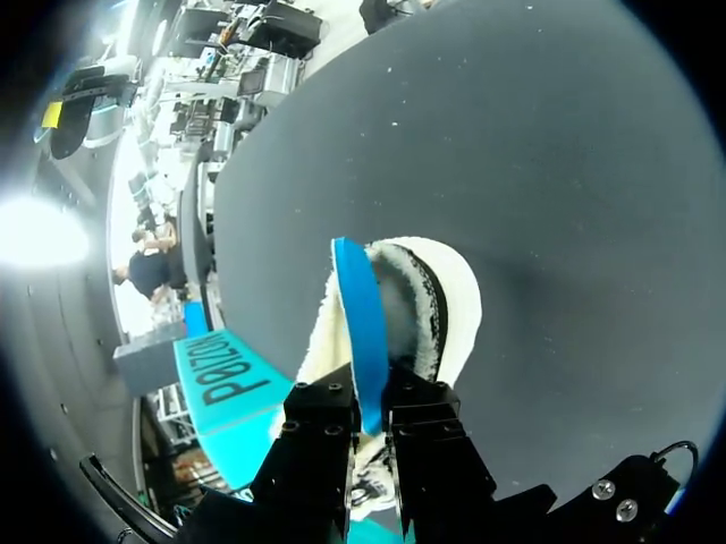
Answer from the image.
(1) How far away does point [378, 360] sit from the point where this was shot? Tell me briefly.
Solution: The z-distance from the camera to point [378, 360] is 9 centimeters.
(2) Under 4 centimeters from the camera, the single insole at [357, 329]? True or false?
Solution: False.
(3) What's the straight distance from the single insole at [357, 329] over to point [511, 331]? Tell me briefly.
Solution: The distance separating the single insole at [357, 329] and point [511, 331] is roughly 9 centimeters.
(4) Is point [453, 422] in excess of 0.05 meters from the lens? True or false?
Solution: True.
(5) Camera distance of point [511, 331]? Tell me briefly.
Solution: The camera is separated from point [511, 331] by 11 centimeters.
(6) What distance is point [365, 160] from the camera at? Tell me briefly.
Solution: Relative to the camera, point [365, 160] sits at a depth of 16 centimeters.
